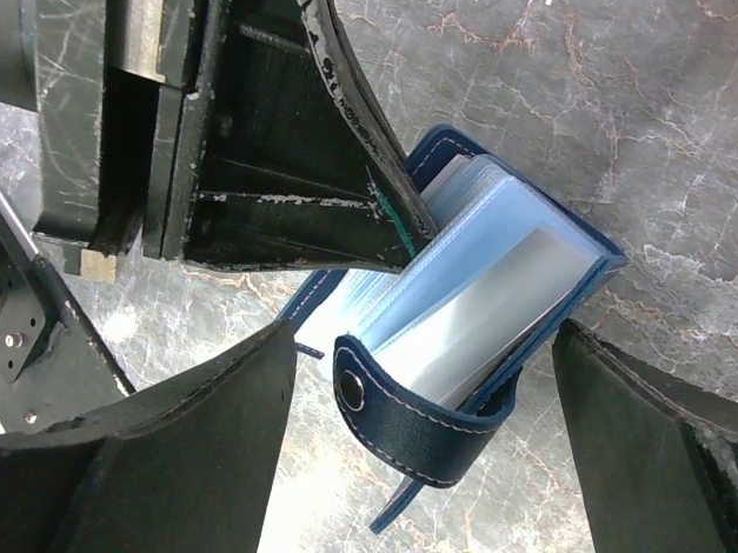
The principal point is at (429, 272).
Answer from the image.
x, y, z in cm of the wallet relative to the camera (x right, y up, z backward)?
(0.8, -2.9, -13.5)
